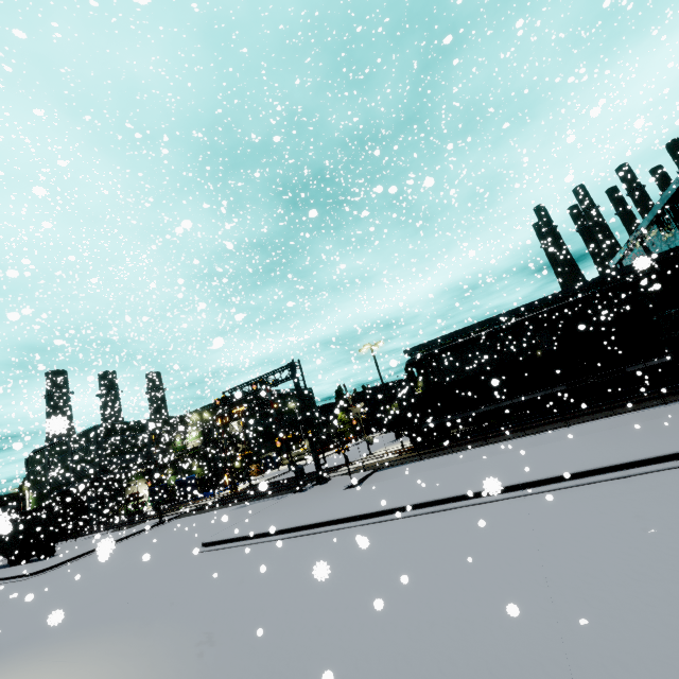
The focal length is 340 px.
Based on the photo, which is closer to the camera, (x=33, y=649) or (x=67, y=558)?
(x=33, y=649)

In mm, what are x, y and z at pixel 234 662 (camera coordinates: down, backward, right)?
(5668, -5957, -1834)

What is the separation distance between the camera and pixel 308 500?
18.5 meters

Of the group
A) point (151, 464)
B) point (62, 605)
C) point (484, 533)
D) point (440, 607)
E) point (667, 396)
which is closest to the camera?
point (440, 607)

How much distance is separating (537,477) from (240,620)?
29.0 ft

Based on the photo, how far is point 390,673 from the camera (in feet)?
15.1

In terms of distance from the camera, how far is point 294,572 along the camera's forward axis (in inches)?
368

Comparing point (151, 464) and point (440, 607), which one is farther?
point (151, 464)

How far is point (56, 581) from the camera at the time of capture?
719 inches

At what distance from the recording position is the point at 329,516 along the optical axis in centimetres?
1342

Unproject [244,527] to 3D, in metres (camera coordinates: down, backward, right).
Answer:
(8.99, -16.20, -4.53)

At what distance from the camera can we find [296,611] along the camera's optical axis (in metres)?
7.11

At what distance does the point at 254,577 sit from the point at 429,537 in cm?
523

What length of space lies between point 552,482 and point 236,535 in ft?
41.6

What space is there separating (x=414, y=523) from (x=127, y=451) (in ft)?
205

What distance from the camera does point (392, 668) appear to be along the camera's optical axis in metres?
4.69

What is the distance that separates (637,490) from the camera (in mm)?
8031

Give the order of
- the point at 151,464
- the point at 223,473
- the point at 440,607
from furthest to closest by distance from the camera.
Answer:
1. the point at 151,464
2. the point at 223,473
3. the point at 440,607

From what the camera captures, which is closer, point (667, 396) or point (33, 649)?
point (33, 649)

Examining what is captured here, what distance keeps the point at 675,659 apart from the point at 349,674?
3.89 metres

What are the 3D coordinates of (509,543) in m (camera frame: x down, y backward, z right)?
(4.38, -7.28, 3.65)

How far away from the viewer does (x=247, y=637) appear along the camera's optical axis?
6.68m

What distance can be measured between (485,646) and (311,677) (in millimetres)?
2569
